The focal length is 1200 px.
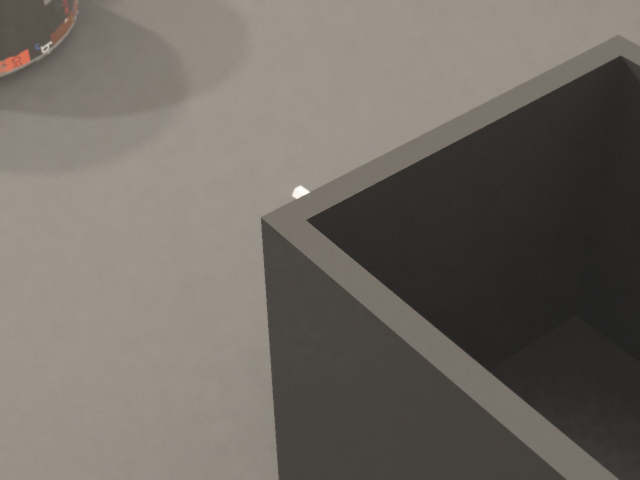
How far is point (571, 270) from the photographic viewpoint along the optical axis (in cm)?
28.7

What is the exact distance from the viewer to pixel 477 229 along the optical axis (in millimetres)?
251

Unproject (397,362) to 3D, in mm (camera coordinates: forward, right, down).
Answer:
(196, 13, 20)

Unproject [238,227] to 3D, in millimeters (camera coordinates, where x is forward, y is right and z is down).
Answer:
(334, -23, -3)

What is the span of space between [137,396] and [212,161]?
0.09m

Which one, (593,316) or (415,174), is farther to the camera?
(593,316)

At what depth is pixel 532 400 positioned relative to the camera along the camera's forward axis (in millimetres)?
281

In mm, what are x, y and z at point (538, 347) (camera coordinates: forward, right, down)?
(293, 54, 26)

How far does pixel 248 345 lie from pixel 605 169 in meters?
0.10

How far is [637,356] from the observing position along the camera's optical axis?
0.29m

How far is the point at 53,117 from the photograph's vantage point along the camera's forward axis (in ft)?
1.23

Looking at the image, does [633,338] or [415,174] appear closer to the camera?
[415,174]

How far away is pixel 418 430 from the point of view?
200 millimetres

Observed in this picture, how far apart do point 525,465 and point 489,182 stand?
0.266 ft

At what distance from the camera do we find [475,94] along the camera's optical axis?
1.245 ft

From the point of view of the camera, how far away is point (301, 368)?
0.23 metres

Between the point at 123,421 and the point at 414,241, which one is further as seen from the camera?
the point at 123,421

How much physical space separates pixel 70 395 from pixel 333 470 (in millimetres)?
82

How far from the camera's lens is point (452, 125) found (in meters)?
0.23

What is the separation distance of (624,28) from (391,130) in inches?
3.90

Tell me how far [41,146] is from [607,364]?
0.593 ft
